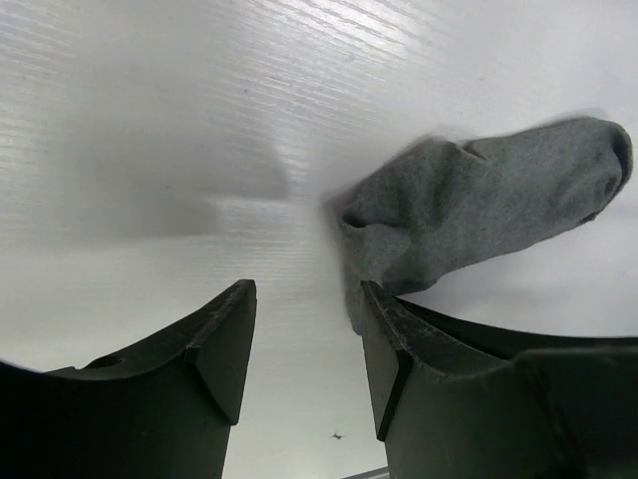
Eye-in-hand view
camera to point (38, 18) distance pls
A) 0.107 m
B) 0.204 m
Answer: A
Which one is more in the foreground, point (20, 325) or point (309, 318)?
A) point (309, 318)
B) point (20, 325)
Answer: B
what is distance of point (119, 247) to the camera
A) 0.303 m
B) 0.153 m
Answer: B
